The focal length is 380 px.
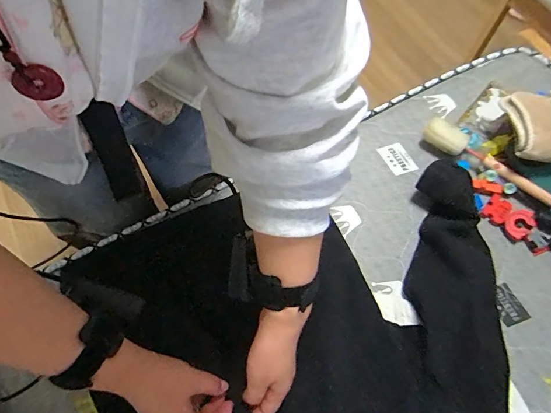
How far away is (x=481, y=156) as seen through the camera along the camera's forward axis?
674mm

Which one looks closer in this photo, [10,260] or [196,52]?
[196,52]

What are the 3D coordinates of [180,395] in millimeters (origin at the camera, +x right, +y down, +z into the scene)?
(-91, 184, 375)

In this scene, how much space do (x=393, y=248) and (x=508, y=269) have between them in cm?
19.4

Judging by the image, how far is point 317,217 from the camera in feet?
1.019

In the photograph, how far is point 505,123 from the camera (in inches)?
27.37

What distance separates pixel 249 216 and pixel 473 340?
42.8cm

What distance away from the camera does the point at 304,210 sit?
303 millimetres

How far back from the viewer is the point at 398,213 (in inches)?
26.68

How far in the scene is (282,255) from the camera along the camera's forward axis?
1.092 feet

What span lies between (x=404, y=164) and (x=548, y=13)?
28.26 inches

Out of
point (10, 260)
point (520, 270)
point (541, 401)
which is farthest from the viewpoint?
point (520, 270)

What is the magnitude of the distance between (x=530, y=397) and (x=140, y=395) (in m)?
0.553

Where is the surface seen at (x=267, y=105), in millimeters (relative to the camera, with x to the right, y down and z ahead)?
(-5, -63, 237)

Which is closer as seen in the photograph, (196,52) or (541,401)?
(196,52)

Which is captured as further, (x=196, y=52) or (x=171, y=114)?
(x=171, y=114)

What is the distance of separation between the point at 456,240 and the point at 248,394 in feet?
1.409

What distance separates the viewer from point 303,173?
0.268 m

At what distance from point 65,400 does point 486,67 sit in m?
0.993

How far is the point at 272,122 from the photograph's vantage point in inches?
9.76

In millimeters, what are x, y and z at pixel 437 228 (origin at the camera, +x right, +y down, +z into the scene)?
(283, 38, 642)

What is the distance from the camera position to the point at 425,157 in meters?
0.714

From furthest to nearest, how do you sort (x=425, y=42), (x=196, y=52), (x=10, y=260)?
(x=425, y=42)
(x=10, y=260)
(x=196, y=52)
